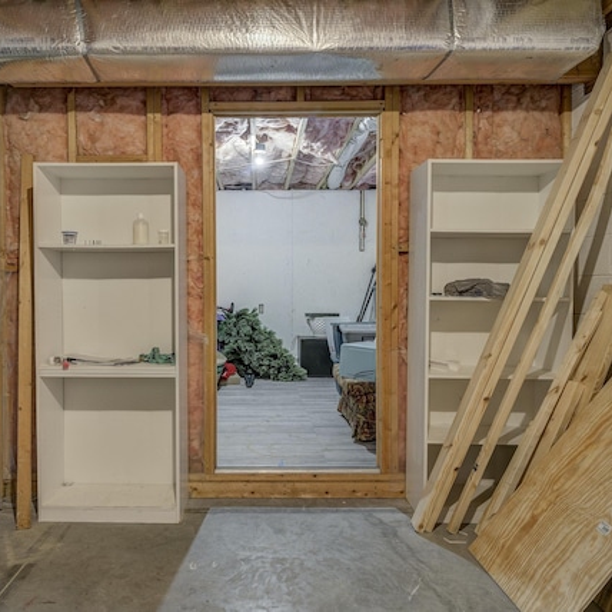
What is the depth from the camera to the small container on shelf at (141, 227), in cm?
262.3
